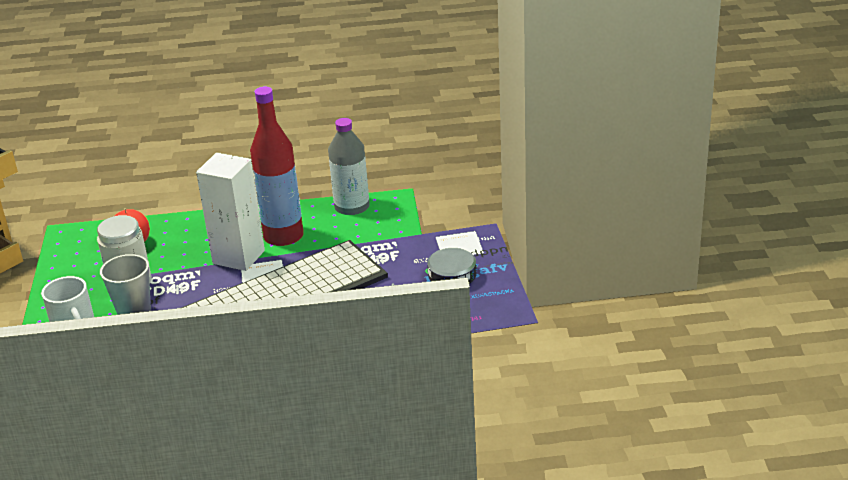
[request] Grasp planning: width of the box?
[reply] Maybe 9 cm.
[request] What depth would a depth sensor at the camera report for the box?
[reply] I'd say 221 cm.
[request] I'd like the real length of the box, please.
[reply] I'd guess 21 cm.
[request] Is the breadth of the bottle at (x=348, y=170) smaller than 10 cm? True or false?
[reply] True
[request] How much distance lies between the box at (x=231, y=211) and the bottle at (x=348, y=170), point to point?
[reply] Best guess: 26 cm.
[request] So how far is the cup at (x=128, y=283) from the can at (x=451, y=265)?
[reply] 55 cm or so.
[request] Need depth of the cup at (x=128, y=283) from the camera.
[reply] 211 cm, roughly.
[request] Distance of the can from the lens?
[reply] The can sits about 220 cm away.
